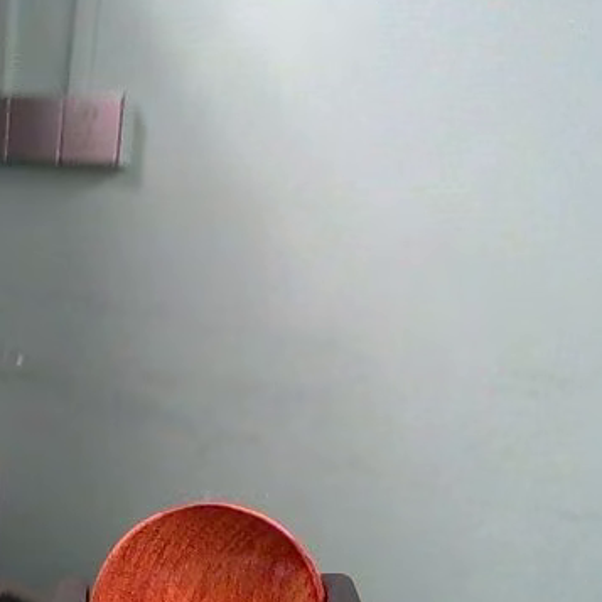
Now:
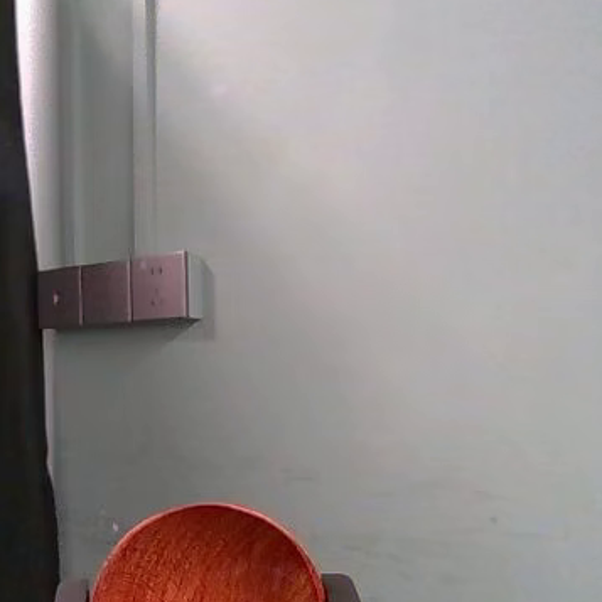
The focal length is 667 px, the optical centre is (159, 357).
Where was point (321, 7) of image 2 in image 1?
out of view
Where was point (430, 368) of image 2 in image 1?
[335, 240]
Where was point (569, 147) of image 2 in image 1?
[489, 53]
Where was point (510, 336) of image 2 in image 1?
[407, 219]
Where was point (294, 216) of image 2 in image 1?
[233, 78]
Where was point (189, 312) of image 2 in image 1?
[119, 159]
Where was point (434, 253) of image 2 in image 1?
[356, 134]
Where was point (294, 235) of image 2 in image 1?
[231, 97]
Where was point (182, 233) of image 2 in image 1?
[120, 78]
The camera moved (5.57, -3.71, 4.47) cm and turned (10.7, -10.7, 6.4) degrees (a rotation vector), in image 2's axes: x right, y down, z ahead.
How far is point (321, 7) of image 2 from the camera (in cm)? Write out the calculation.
Same point in image 1: out of view, so can't triangulate
Depth ~ 76.7 cm
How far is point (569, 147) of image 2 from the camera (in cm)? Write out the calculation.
Same point in image 1: (489, 53)
Lens distortion: small
Corrected for the turn = (489, 53) rotated by (-10.7, 10.7, -6.4) degrees = (597, 127)
Shift in x = 597 - 569 = 28 px
Pixels from centre = 597 - 159 = 438 px
Depth = (focal length * move right - pixels from centre * move ahead) / shift = (667 * 5.57 - 438 * 4.47) / 28 = (3715.19 - 1957.86) / 28 = 1757.33 / 28 = 62.8 cm
